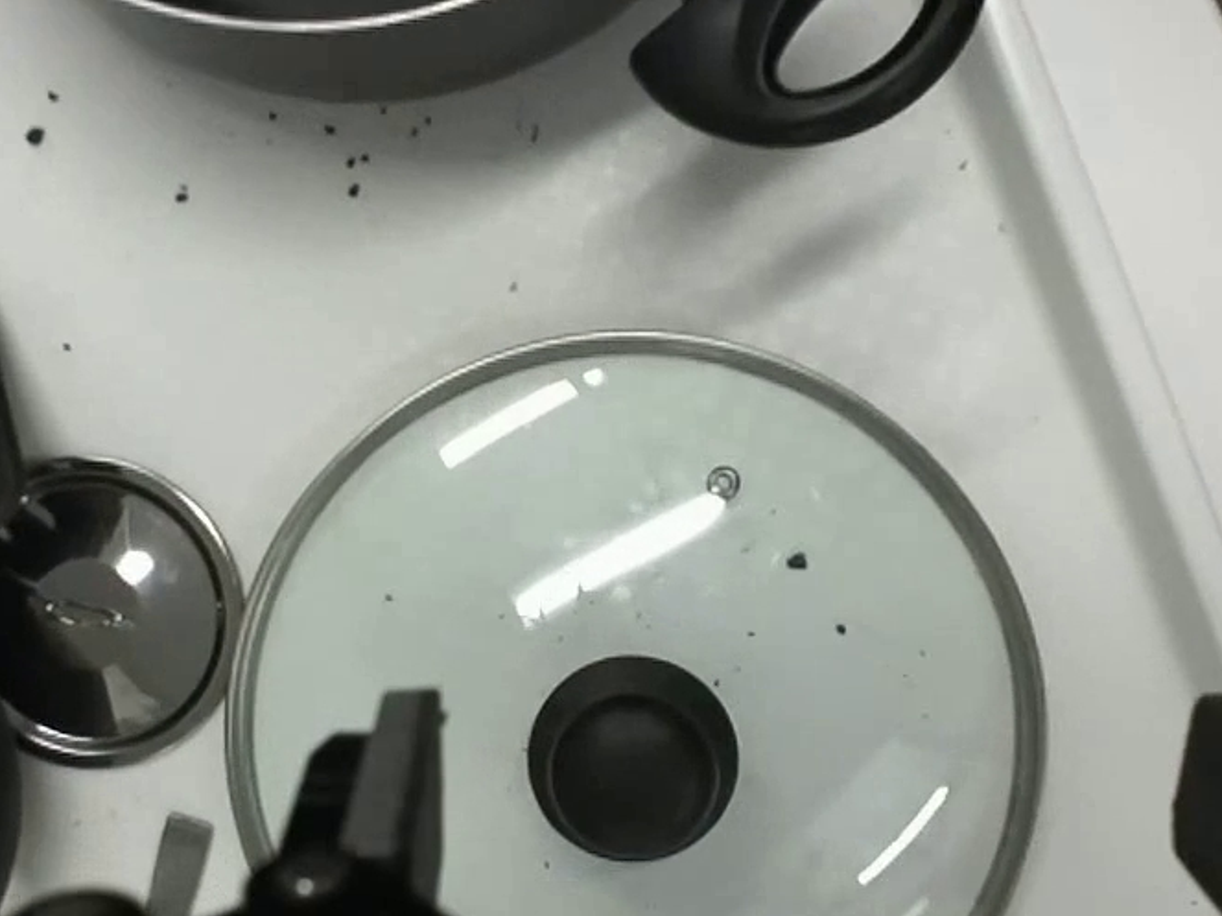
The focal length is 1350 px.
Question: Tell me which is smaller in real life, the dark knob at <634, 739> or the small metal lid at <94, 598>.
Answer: The dark knob.

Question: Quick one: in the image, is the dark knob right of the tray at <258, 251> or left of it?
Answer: Right.

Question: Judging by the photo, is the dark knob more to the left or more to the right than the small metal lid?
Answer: Right.

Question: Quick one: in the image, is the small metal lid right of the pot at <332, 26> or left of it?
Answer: Left.

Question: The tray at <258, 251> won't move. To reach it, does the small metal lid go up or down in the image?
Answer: Up.

